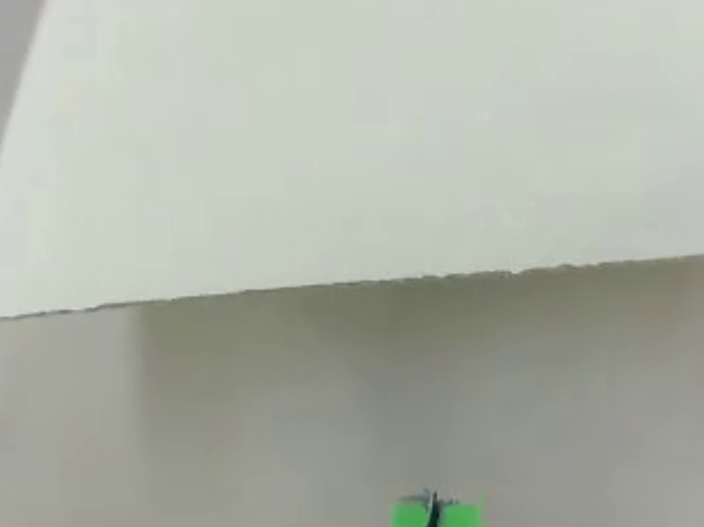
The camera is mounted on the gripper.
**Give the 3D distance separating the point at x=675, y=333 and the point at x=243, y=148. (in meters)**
around 0.197 m

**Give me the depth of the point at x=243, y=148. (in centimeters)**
around 19.5 cm

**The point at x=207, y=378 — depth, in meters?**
around 0.319 m

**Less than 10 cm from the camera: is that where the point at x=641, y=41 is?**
no

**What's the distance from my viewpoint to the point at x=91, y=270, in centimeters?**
around 17.9 cm

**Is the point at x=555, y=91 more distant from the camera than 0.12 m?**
yes

